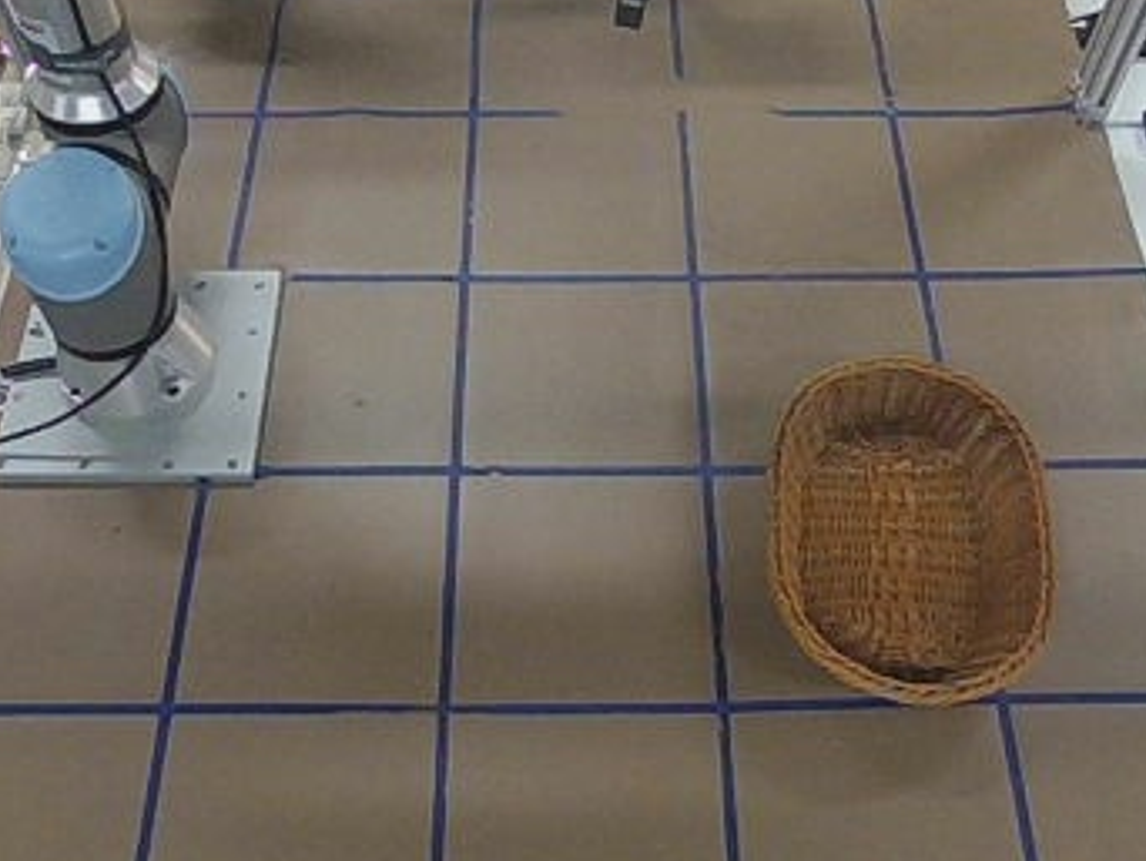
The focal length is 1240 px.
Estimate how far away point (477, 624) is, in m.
1.104
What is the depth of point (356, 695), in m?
1.071
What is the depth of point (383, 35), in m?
1.497
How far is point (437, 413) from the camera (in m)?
1.219
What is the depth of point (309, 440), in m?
1.205
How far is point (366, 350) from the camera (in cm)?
125.9
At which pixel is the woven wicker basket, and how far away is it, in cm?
(913, 531), 112.6 cm
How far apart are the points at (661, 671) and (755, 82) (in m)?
0.758
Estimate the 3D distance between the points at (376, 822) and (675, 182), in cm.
76.6
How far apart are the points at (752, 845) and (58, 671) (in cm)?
61.8
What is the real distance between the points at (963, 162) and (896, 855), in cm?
79.9
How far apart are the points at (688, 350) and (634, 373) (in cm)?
6.2
